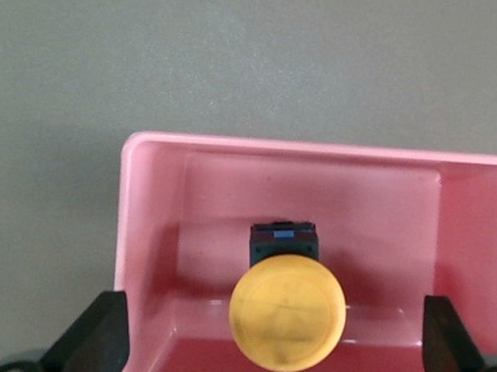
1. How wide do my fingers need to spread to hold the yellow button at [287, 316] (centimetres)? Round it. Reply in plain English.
That'd be about 4 cm.
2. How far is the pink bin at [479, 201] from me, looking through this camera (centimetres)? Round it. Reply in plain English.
I'd estimate 21 cm.
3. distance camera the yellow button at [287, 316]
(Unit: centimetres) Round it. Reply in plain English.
16 cm, roughly.
